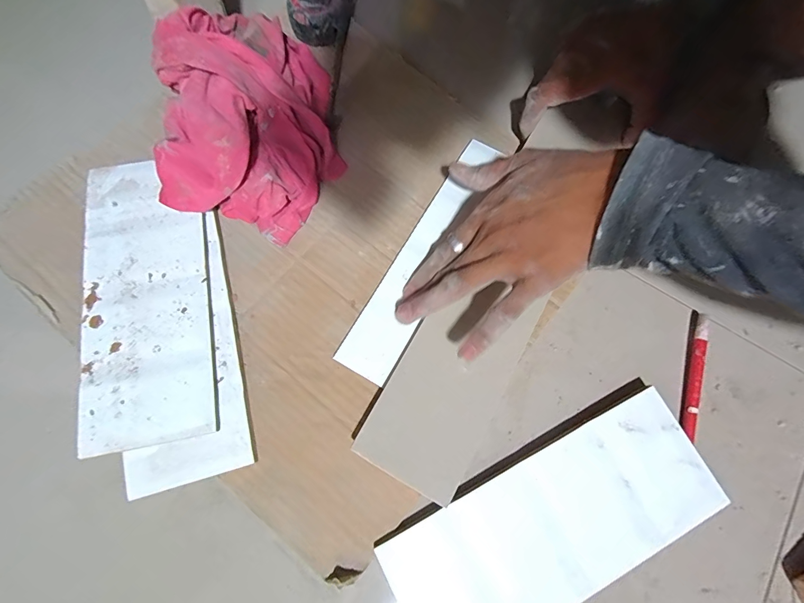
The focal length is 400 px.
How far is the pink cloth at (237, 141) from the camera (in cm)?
34.1
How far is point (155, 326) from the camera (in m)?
0.323
